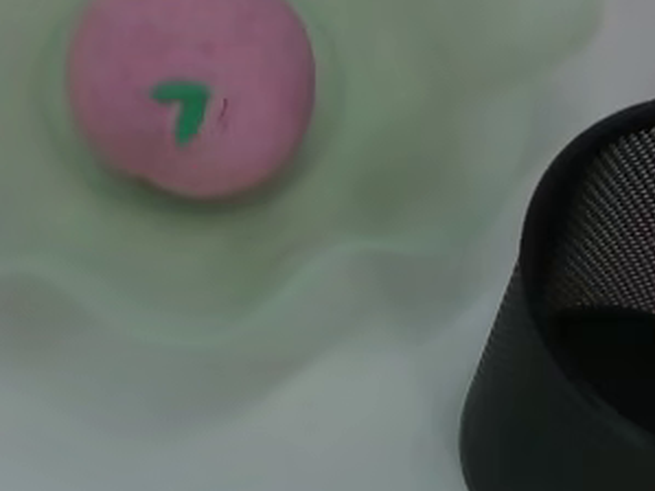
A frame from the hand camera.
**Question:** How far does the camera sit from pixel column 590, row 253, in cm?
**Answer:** 32.9 cm

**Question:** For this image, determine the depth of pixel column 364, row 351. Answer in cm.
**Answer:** 36.7 cm

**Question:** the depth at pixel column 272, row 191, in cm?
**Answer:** 38.7 cm

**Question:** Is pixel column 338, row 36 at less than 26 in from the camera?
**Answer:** yes

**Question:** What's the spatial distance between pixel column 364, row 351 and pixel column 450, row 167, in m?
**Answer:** 0.055 m

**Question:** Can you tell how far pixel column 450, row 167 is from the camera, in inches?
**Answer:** 14.4 in

